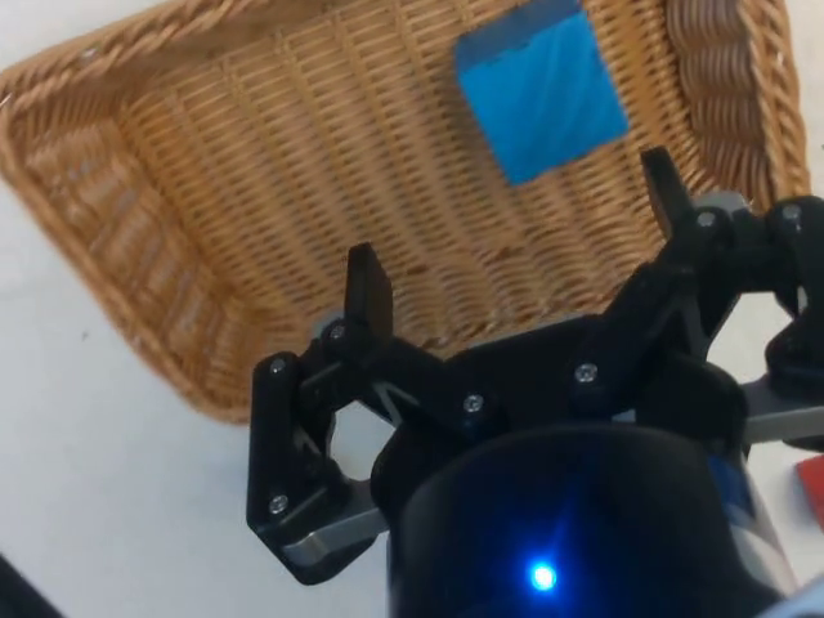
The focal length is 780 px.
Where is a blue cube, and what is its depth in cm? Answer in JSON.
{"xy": [533, 76], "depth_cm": 28.9}
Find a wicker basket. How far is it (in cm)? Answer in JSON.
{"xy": [204, 148], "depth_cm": 36.4}
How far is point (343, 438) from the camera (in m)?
0.469
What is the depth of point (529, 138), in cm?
30.1
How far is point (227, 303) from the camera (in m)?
0.403
